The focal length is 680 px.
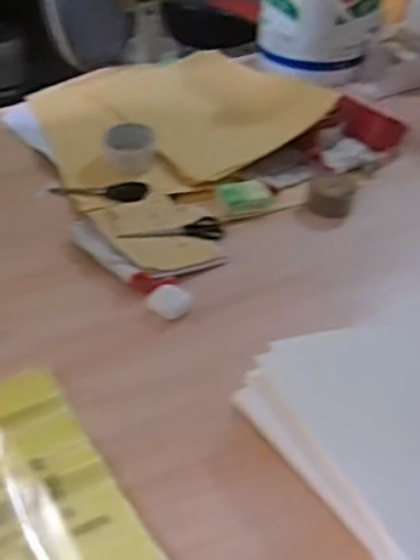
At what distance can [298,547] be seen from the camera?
61.4 centimetres

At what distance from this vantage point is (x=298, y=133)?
45.55 inches

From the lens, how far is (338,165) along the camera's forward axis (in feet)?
3.950

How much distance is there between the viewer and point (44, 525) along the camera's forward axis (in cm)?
58.2

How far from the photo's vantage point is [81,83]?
4.594ft

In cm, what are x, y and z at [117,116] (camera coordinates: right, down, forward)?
(-17.5, -29.6, 129.9)

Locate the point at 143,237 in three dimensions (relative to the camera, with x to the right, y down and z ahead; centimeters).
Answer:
(-9.8, -5.9, 99.9)

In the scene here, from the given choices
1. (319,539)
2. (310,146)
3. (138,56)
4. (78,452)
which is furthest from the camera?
(138,56)

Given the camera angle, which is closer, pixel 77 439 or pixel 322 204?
pixel 77 439

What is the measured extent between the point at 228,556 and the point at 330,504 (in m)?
0.108

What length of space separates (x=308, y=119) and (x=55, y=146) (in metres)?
0.431

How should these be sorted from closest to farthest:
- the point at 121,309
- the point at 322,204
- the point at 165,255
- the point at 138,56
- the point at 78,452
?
the point at 78,452 < the point at 121,309 < the point at 165,255 < the point at 322,204 < the point at 138,56

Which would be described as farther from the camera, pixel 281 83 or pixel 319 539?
pixel 281 83

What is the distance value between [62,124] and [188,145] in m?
0.255

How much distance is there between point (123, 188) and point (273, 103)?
0.306 meters

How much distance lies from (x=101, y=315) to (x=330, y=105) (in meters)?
0.539

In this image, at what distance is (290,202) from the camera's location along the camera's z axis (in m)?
1.087

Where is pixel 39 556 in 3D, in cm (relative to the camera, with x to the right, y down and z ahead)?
(-15.2, 24.7, 57.2)

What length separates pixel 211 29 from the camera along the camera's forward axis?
2.245 m

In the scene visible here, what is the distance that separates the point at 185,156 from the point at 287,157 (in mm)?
169

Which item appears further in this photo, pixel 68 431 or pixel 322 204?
pixel 322 204

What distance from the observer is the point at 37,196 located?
42.53 inches

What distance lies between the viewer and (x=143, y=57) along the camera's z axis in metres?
1.539
